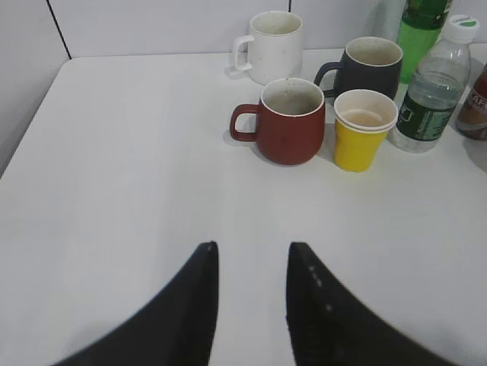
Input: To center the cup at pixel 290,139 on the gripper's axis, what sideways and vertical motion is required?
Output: Right by 5.0 centimeters / down by 4.9 centimeters
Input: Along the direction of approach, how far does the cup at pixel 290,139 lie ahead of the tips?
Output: ~32.7 centimeters
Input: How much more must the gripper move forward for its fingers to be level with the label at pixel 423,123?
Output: ~35.0 centimeters
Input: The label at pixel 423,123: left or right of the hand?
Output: Right
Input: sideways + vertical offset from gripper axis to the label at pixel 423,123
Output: Right by 21.4 centimeters / down by 3.6 centimeters
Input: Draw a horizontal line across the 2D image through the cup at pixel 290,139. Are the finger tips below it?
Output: Yes
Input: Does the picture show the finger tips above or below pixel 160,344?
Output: Above
